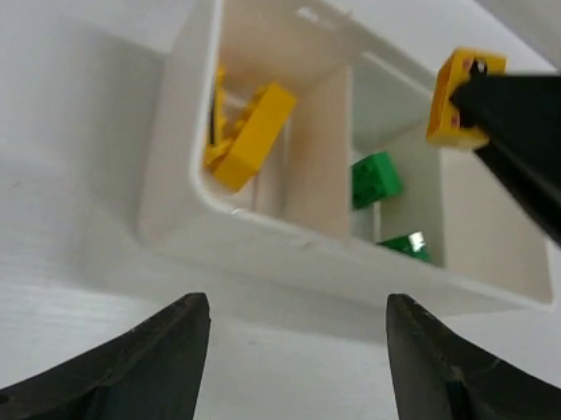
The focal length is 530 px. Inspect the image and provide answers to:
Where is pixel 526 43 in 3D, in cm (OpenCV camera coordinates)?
(34.5, -23.4, 72.7)

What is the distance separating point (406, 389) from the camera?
0.376 feet

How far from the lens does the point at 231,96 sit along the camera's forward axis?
351 millimetres

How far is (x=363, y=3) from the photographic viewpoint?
48.1 centimetres

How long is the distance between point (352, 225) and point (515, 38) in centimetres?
45.1

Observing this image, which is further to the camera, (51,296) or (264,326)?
(264,326)

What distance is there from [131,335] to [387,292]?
0.784 ft

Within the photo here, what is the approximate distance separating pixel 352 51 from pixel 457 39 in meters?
0.303

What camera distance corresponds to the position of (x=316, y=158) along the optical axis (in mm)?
326

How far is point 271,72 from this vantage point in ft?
1.113

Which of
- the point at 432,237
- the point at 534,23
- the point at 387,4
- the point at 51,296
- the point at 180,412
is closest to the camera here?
the point at 180,412

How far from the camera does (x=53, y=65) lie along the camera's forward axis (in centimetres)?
29.0

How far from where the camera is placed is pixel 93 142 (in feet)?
0.947

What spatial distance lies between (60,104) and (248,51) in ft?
0.361

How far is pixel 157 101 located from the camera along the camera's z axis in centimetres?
31.9

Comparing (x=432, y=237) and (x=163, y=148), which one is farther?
(x=432, y=237)

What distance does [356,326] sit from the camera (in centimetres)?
35.7

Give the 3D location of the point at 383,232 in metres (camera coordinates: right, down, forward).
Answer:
(0.076, 0.016, 0.383)

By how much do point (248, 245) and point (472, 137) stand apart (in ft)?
0.377

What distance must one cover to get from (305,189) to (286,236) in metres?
0.096

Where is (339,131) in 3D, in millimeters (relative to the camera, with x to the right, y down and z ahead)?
(35, -46, 314)

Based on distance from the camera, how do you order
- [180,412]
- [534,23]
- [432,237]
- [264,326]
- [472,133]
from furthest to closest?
[534,23]
[432,237]
[264,326]
[472,133]
[180,412]

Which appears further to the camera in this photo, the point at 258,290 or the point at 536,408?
the point at 258,290
